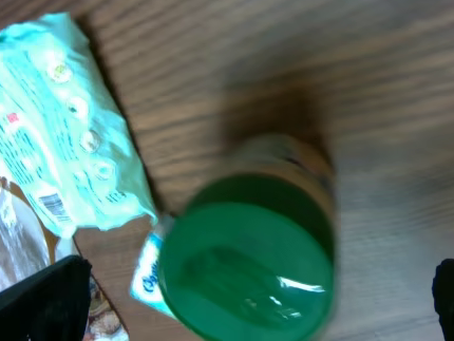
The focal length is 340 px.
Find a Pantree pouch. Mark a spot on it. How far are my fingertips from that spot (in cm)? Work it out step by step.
Where the fingertips would meet: pixel (270, 275), depth ~ 9.5 cm
Pantree pouch: pixel (54, 122), depth ~ 18.2 cm
Ahead = object depth - fingertip depth = 18.2 - 9.5 = 8.7 cm
Right of the fingertips ~ -11.6 cm
Down from the fingertips ~ -4.9 cm
Total distance = sqrt(ahead**2 + right**2 + down**2) = sqrt(8.7**2 + (-11.6)**2 + (-4.9)**2) = 15.3 cm
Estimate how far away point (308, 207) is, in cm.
12.4
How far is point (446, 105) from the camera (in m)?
0.170
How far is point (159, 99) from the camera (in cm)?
19.3
